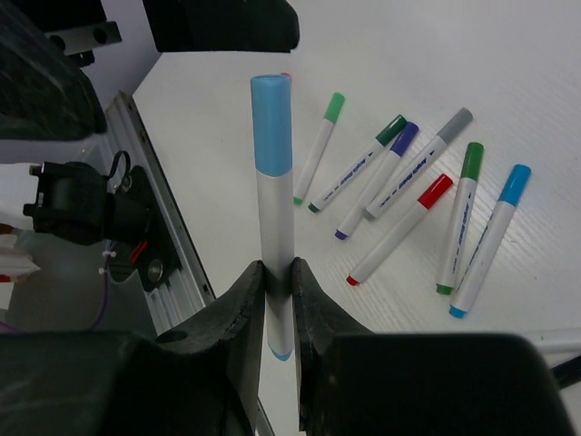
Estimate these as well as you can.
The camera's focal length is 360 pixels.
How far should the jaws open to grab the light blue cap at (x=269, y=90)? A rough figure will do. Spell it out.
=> One centimetre.
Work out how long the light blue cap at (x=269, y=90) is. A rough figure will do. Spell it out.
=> Three centimetres.
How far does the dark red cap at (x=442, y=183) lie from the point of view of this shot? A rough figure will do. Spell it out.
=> Twenty-nine centimetres.
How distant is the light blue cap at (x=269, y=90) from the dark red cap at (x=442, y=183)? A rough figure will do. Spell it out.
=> Twenty-three centimetres.
